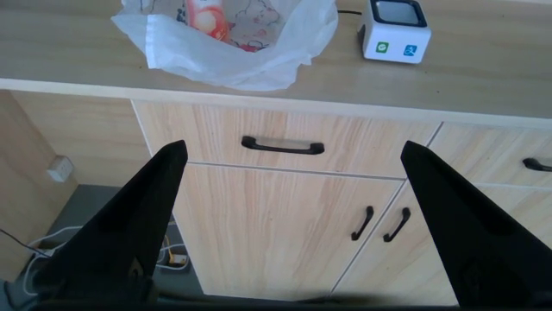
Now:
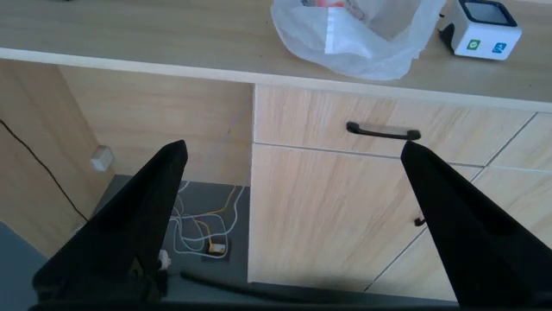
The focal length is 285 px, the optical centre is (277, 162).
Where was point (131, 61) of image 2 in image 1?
out of view
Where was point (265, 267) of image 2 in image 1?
[214, 280]
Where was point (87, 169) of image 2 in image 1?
[43, 181]
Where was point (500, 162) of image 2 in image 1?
hidden
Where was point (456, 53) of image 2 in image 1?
[366, 56]
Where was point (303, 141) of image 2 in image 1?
[203, 156]
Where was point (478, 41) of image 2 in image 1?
[386, 44]
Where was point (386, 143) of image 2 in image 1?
[292, 158]
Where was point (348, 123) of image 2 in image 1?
[244, 138]
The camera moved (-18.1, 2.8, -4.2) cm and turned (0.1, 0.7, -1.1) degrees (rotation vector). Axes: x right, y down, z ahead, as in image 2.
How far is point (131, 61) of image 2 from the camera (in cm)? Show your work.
Same point in image 1: out of view, so can't triangulate
Estimated depth ≈ 42.4 cm
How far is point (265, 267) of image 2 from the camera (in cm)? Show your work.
Same point in image 1: (214, 280)
Lens distortion: small
With the camera's turn undone = (214, 280) rotated by (-0.1, -0.7, 1.1) degrees = (208, 280)
Parallax in x = 208 − 265 = -57 px
Pixels from centre = 208 − 277 = -69 px
Depth = (focal length × move right − pixels from centre × move ahead) / parallax = (285 × (-18.1) − (-69) × (-4.2)) / (-57) = (-5158.5 − 289.8) / (-57) = -5448.3 / (-57) = 95.6 cm
